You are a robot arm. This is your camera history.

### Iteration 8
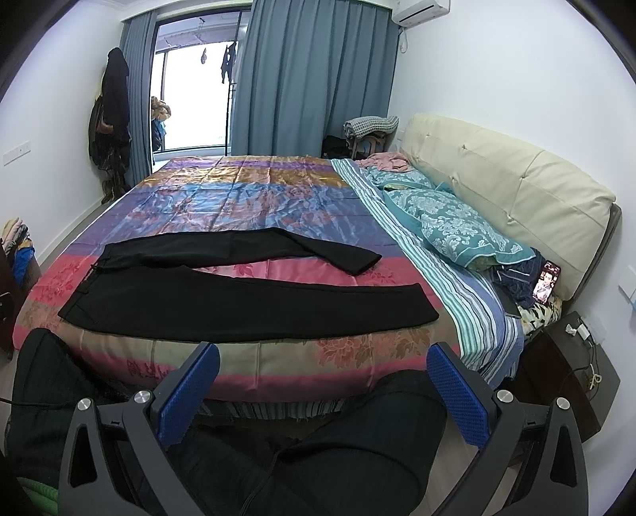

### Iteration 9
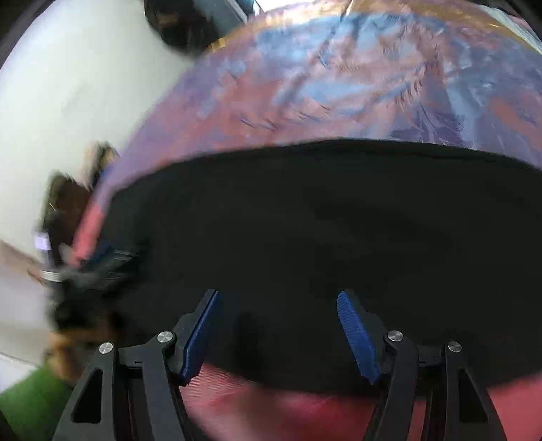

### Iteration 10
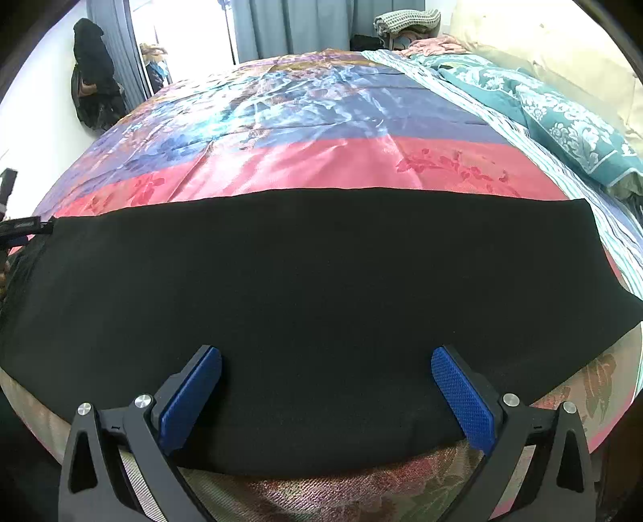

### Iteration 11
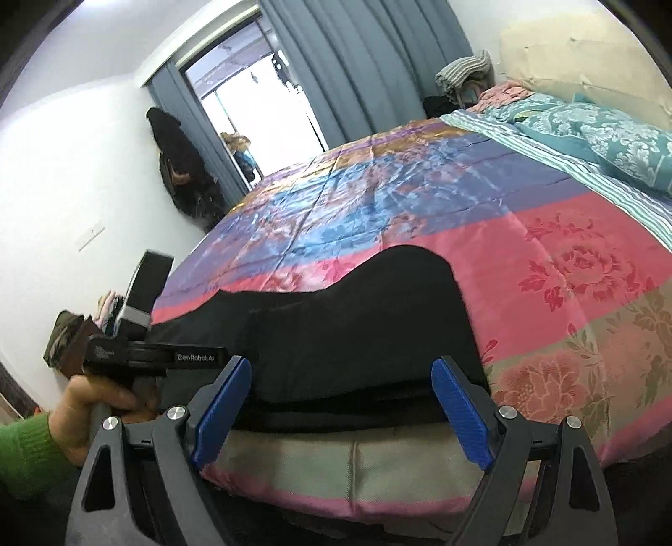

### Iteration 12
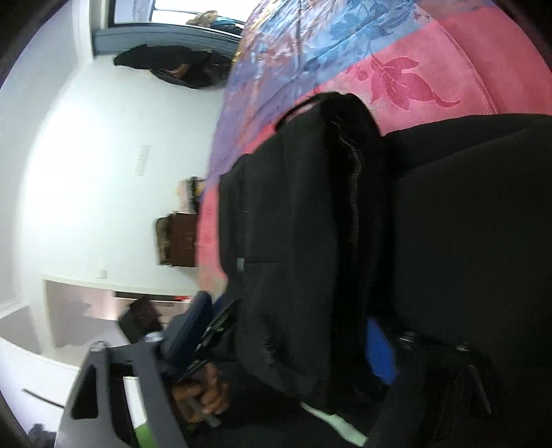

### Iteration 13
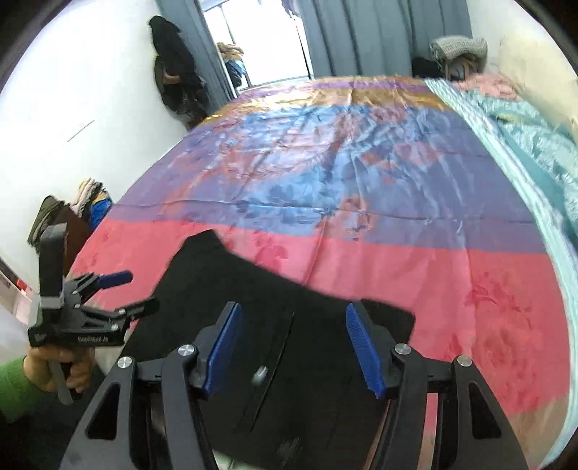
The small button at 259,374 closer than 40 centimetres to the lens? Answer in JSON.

{"value": true}

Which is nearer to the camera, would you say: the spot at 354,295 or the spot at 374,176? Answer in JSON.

{"value": "spot at 354,295"}

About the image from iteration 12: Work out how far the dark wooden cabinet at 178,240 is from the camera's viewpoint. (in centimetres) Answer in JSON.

{"value_cm": 149.9}

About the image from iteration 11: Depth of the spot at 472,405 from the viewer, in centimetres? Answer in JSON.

{"value_cm": 7.1}

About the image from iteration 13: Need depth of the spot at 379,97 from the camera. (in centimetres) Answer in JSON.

{"value_cm": 75.4}

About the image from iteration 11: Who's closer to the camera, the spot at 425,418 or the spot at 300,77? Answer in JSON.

{"value": "spot at 425,418"}

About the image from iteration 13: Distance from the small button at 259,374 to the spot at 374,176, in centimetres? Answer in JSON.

{"value_cm": 38.2}

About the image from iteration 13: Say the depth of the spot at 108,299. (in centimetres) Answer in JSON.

{"value_cm": 33.4}

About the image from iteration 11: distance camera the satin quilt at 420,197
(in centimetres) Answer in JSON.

{"value_cm": 49.5}

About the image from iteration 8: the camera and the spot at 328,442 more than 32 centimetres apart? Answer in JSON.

{"value": false}

